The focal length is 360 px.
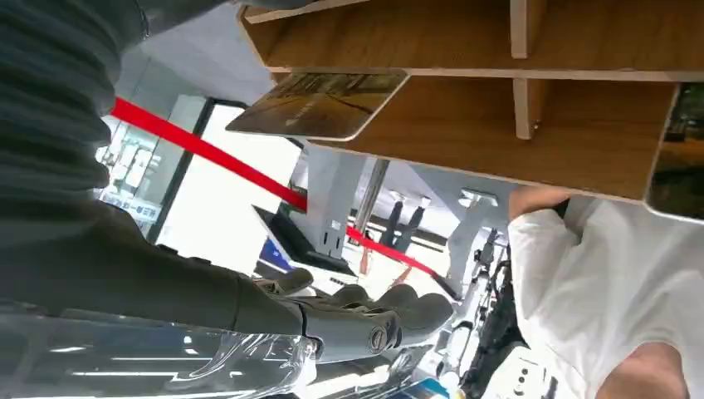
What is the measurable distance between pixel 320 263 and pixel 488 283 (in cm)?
96.6

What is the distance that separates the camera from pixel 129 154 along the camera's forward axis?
3325 mm

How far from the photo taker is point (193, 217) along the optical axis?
3.303 metres

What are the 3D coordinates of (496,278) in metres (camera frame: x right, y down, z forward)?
(0.741, 0.395, 1.849)

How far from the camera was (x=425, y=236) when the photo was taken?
7.577m

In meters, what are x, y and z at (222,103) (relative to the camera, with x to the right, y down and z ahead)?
(-1.299, -0.985, 3.576)

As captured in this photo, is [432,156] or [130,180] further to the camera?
[130,180]

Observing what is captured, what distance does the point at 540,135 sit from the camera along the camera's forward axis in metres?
0.115

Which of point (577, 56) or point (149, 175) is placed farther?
point (149, 175)

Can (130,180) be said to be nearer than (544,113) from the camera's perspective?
No

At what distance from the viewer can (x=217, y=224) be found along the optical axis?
3.505 meters

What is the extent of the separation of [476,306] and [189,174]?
2.857 m

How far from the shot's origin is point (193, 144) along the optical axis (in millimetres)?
1016

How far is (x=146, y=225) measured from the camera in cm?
339.5

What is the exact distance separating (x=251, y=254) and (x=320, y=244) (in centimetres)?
277.7

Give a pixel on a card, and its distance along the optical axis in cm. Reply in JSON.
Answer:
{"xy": [320, 103], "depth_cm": 11.6}

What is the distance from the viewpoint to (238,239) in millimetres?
3741

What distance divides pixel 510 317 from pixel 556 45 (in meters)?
1.961
